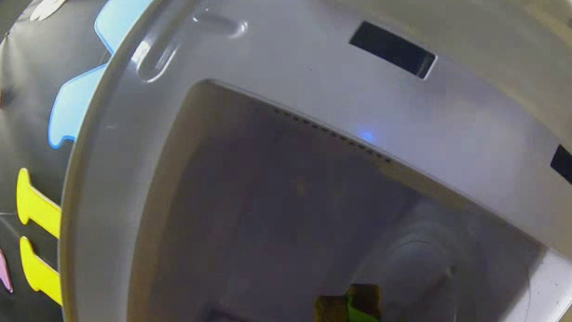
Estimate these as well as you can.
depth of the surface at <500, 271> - 12.0 cm
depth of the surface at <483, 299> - 12.1 cm
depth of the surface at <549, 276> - 8.8 cm
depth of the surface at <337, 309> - 11.4 cm
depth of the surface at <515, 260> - 11.3 cm
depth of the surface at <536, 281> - 9.4 cm
